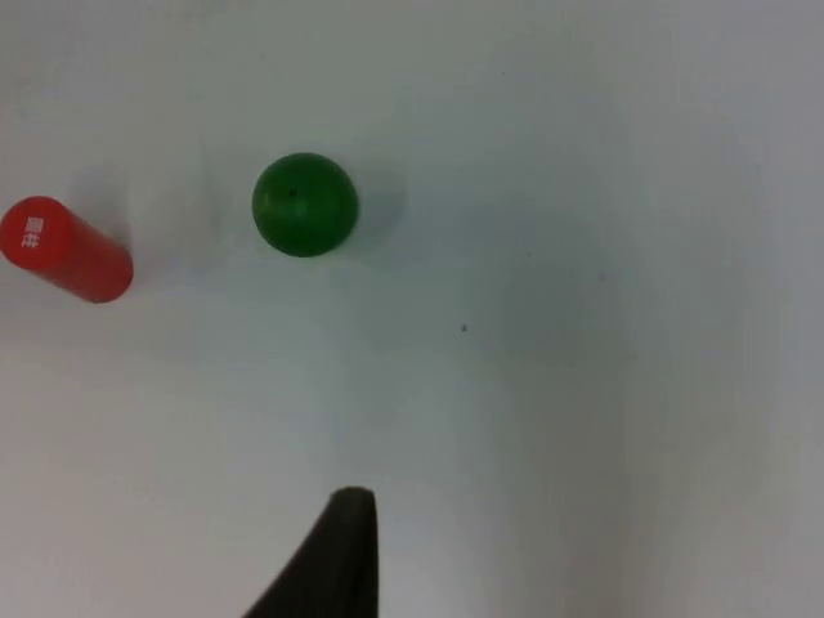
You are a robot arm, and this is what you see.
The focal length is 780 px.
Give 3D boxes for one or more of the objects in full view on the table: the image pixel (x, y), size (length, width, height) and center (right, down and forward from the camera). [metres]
- green ball: [305, 205], [0.040, 0.039, 0.039], [-0.043, -0.040, 0.332] m

